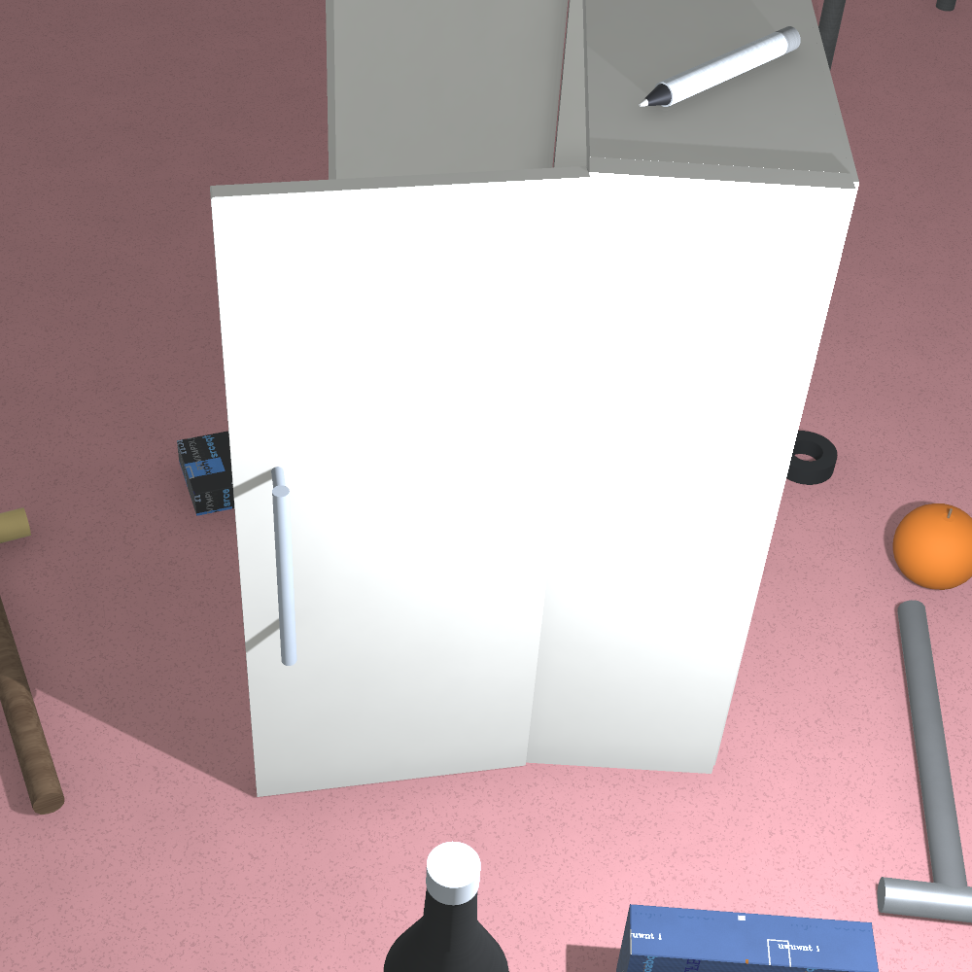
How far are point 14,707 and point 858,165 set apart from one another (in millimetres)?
1289

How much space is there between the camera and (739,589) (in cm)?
114.4

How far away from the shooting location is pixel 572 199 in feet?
3.008

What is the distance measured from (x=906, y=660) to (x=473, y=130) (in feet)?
1.958

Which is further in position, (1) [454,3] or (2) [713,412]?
(1) [454,3]

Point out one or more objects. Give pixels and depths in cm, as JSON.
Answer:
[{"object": "hammer", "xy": [934, 789], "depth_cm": 126.4}]

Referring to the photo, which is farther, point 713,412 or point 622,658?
point 622,658

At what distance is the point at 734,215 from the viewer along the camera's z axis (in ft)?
3.048

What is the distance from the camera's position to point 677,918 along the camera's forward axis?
3.574 ft

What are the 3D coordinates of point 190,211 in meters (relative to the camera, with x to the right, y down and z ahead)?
(-0.352, -0.327, 1.863)

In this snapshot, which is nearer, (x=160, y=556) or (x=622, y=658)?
(x=622, y=658)

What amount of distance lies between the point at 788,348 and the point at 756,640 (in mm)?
472

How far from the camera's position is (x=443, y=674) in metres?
1.188

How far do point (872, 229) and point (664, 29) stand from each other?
3.050ft

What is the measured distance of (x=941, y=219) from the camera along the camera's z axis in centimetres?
193.9

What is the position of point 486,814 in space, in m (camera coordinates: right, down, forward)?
(0.000, 0.262, 1.252)

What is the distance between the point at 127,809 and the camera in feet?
4.060

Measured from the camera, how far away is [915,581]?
1446 millimetres
